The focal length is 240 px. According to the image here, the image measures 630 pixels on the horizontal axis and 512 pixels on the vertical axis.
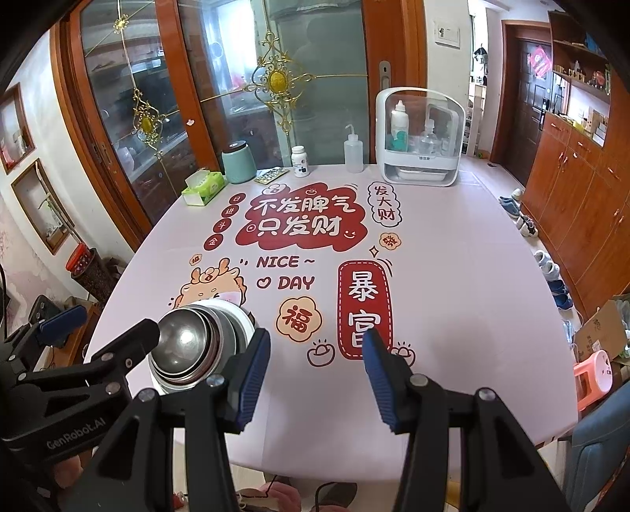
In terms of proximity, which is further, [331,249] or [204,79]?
[204,79]

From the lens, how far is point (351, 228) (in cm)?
56.3

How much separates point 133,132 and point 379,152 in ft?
3.593

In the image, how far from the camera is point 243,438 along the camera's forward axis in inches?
11.30

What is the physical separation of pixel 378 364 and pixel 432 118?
2.355 ft

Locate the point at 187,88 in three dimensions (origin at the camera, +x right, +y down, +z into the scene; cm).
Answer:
(-46.4, -65.8, 58.7)

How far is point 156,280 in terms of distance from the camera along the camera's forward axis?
20.64 inches

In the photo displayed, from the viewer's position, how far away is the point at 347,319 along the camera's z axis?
16.12 inches

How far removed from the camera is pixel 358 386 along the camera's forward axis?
330 mm

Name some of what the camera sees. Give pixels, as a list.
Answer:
- pink stool (594,374)

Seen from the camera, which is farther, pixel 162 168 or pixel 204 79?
pixel 162 168

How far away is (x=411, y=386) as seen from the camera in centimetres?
7.9

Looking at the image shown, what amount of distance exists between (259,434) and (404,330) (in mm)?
289

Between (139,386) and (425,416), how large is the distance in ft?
1.666

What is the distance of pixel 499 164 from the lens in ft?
7.755

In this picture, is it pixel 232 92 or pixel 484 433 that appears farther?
pixel 232 92

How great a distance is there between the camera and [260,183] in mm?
769

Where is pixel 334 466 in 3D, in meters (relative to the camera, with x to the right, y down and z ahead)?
(0.026, 0.271, 0.253)
